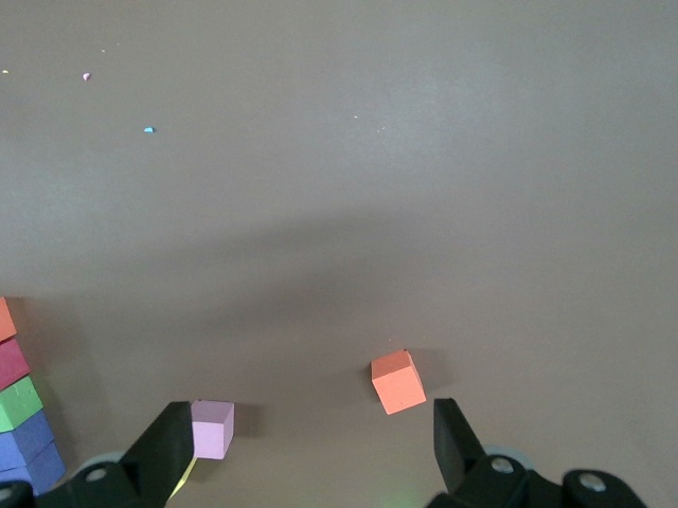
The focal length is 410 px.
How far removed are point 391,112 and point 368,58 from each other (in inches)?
2.99

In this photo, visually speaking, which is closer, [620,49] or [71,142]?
[620,49]

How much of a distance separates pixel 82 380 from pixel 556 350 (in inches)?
29.43

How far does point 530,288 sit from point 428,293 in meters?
0.15

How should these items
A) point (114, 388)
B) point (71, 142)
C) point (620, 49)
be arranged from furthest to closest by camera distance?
point (114, 388)
point (71, 142)
point (620, 49)

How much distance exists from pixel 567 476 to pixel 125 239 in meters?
0.63

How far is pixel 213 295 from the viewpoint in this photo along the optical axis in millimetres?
617

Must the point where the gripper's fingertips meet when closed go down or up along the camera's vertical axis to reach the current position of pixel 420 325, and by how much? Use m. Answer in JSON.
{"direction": "down", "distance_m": 0.045}

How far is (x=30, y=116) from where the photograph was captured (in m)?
0.57

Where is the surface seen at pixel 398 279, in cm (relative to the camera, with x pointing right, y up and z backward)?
(8.4, -3.6, -60.2)

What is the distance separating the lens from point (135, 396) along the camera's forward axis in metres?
0.66

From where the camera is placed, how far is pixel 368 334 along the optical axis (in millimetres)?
622

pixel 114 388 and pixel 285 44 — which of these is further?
pixel 114 388

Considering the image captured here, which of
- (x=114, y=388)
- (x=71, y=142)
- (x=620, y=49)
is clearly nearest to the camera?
(x=620, y=49)

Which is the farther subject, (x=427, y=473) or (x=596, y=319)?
(x=427, y=473)

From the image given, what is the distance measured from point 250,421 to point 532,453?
0.46 m

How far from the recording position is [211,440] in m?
0.60

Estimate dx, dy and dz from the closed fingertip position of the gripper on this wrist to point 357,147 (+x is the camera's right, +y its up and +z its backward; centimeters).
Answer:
(3.3, 20.9, -40.2)

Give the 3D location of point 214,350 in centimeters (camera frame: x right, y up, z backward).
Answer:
(-19.7, -14.8, -63.6)

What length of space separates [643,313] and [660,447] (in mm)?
230

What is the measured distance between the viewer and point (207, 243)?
0.60 m

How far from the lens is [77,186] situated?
1.932 ft

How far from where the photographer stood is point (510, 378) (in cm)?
62.9

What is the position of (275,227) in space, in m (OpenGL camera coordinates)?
(-0.095, 0.041, -0.592)

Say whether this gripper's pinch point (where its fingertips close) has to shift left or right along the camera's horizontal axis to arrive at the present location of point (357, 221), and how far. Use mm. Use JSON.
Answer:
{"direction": "right", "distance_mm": 34}

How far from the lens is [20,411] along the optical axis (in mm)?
625

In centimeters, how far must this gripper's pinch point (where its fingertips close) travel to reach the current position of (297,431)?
54.9
